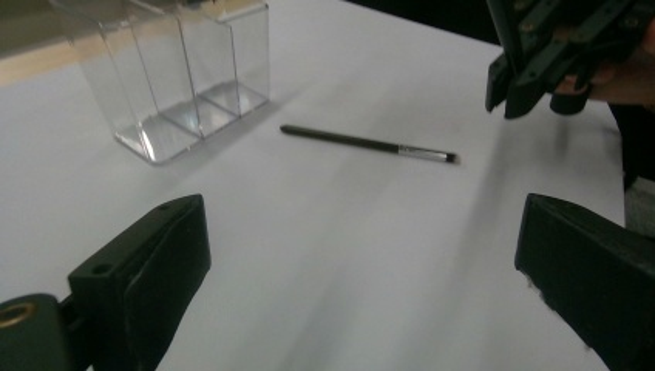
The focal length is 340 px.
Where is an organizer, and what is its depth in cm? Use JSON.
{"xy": [173, 54], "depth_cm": 21.1}
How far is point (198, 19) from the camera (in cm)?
21.3
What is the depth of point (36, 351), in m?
0.048
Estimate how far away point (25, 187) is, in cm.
22.1
